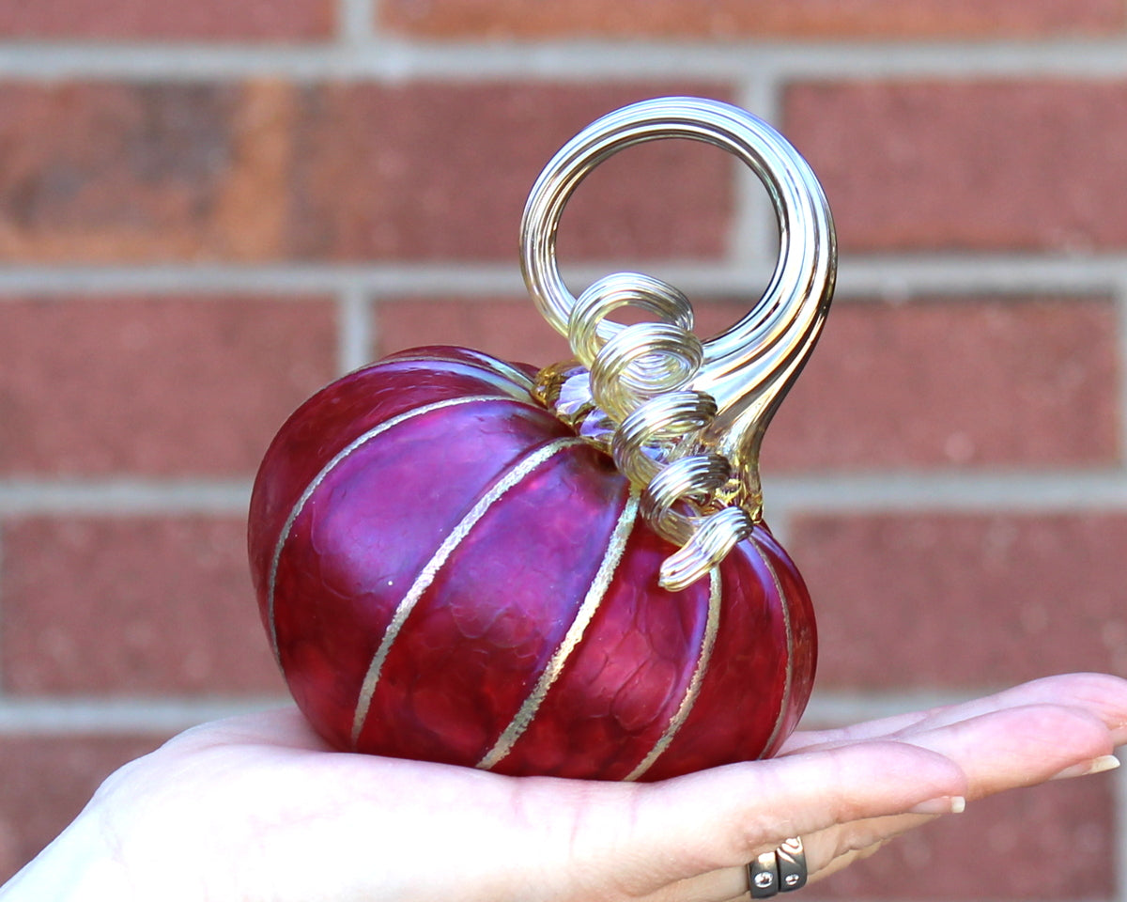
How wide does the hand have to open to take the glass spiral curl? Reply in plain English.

0.022 metres, roughly.

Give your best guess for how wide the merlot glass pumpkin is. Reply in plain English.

The merlot glass pumpkin: about 0.097 metres.

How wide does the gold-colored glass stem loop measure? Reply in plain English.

My estimate is 0.047 metres.

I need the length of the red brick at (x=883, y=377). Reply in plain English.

0.194 metres end to end.

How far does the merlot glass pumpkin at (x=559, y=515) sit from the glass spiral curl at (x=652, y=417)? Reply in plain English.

approx 0.023 metres

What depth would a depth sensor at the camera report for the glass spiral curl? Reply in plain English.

It's about 0.364 metres away.

